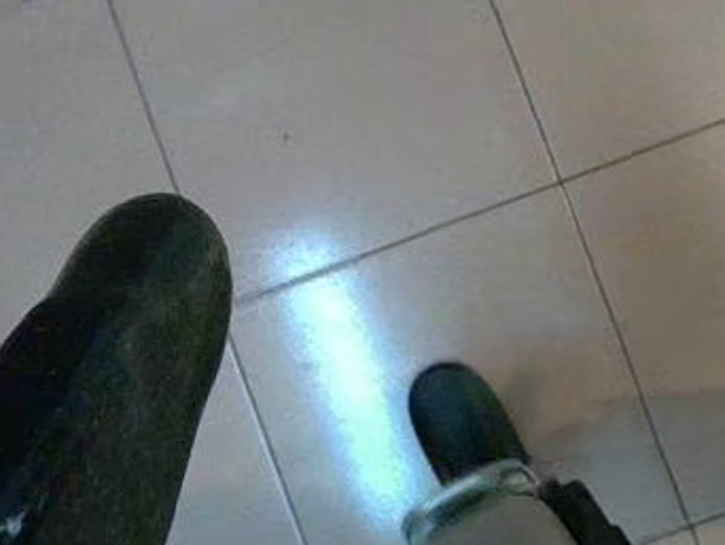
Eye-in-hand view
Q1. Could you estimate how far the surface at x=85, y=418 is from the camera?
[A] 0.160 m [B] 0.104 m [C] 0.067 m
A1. C

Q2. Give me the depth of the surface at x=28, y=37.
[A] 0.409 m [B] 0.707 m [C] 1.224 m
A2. B

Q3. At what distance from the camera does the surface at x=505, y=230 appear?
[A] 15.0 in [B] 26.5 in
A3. B

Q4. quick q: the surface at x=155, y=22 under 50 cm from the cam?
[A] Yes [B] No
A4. B

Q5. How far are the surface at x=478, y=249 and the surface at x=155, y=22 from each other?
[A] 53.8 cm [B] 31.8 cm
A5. B

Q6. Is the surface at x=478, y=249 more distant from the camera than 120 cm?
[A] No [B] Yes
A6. A

